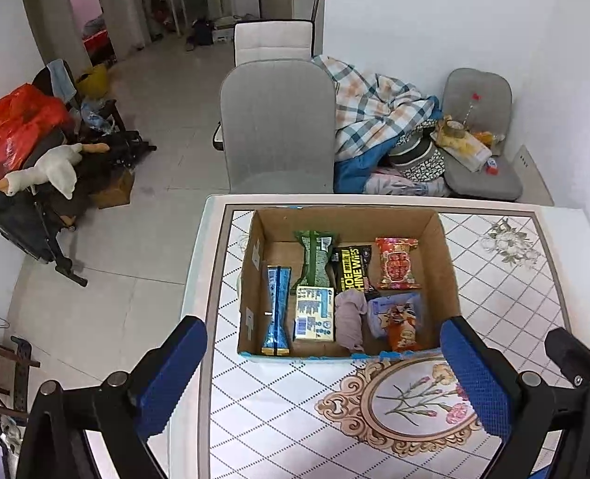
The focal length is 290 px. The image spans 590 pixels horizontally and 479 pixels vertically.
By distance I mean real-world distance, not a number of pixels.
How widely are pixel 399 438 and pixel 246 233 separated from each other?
1.642 ft

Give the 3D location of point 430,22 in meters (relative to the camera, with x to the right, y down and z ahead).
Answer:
(0.527, -0.889, 0.819)

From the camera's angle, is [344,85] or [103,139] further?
[103,139]

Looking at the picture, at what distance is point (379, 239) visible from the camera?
54.2 centimetres

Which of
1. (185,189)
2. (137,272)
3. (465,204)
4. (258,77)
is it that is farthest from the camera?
(185,189)

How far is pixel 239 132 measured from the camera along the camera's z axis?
92.1 centimetres

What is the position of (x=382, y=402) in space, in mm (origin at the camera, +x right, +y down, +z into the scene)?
(143, 280, 417)

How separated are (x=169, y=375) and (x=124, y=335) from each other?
4.721 ft

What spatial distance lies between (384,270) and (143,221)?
1.484 metres

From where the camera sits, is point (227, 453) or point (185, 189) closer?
point (227, 453)

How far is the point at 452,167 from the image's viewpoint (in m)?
1.068

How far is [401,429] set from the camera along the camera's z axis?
388mm

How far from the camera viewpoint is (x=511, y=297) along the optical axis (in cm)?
48.7

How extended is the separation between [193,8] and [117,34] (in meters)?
1.241

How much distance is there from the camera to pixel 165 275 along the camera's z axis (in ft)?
4.424

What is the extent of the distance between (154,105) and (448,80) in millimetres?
2408

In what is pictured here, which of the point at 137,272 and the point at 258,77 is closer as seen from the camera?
the point at 258,77

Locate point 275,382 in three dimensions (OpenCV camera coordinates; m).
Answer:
(-0.037, 0.245, 0.449)

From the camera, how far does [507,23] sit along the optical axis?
2.251 feet

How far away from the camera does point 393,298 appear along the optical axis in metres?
0.470

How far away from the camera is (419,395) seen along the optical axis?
0.415 metres

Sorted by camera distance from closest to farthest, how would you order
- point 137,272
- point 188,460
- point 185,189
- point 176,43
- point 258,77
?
point 188,460
point 258,77
point 137,272
point 185,189
point 176,43

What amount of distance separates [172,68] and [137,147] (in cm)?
170.0
